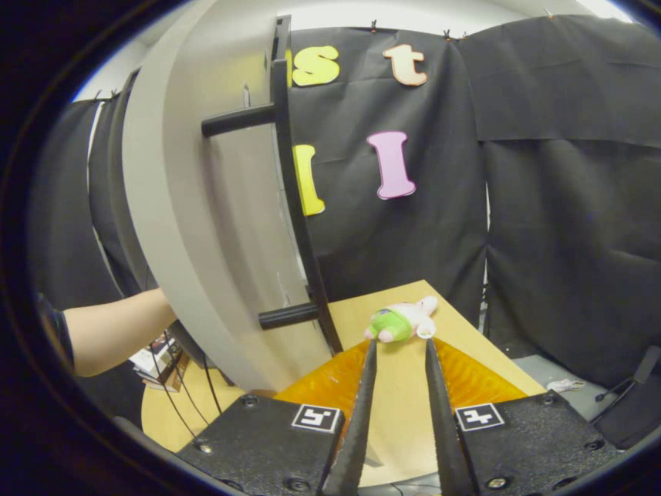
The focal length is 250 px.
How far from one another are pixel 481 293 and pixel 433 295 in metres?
0.53

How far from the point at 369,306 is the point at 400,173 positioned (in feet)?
1.91

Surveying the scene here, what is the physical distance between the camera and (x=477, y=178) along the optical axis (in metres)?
0.89

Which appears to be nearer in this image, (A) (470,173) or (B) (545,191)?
(B) (545,191)

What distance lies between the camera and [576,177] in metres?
0.49

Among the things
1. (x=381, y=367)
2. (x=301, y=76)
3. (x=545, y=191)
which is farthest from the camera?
(x=301, y=76)

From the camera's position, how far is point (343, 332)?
0.68 m

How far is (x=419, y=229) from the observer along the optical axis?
949 millimetres

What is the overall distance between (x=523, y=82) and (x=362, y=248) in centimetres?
103.5

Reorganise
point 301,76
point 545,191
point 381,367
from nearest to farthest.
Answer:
point 381,367
point 545,191
point 301,76

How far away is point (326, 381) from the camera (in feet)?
0.33

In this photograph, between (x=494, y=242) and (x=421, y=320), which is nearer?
(x=421, y=320)

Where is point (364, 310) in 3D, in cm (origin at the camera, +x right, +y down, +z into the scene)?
(10.1, 22.5, 75.6)

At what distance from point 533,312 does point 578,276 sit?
31.0 cm

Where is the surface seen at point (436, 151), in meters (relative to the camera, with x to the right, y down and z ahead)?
(0.417, -0.460, 0.878)

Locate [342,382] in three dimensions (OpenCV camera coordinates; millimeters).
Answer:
(1, 71, 100)

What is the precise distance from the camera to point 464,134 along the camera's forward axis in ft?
2.77

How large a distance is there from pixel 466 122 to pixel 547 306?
100.1 centimetres

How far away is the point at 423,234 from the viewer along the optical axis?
3.127 ft

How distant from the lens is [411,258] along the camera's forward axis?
3.203 feet

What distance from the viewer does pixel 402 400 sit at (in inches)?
16.14

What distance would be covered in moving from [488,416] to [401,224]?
0.94 m

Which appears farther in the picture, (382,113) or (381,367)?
(382,113)
